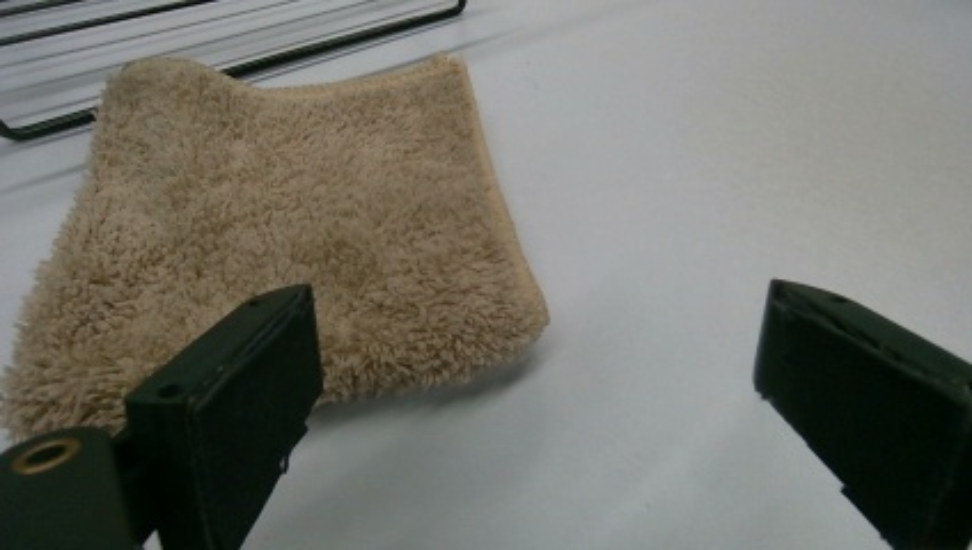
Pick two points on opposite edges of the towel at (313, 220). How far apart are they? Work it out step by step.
Real size ~ 12.0 cm
Endpoints: (50, 254), (503, 197)
Size in the image = sqrt((503 - 50)**2 + (254 - 197)**2) = 457 px
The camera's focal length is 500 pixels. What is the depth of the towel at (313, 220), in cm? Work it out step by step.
Depth = focal length * real size / size in the image = 500 * 12.0 / 457 = 13.1 cm
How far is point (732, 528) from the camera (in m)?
0.12
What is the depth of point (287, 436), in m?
0.08
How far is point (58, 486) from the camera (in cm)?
5.0
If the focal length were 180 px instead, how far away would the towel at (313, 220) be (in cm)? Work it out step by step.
Depth = focal length * real size / size in the image = 180 * 12.0 / 457 = 4.7 cm
